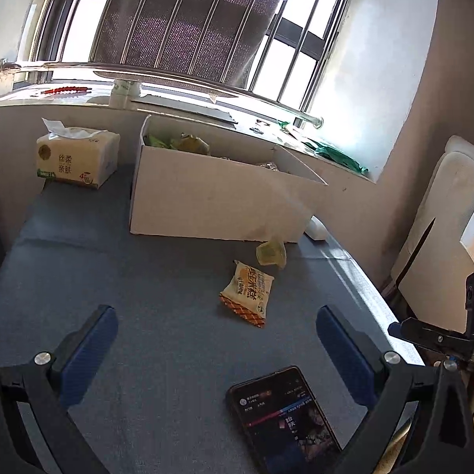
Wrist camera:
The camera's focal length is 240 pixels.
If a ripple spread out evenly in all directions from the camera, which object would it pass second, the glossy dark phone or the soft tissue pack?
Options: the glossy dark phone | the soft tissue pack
the soft tissue pack
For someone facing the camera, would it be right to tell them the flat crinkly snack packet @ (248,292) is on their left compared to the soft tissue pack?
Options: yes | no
yes
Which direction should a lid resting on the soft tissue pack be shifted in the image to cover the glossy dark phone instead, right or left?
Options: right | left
right
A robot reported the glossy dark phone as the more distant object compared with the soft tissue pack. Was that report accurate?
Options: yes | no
no
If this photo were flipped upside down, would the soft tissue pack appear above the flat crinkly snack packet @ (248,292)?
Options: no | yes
no
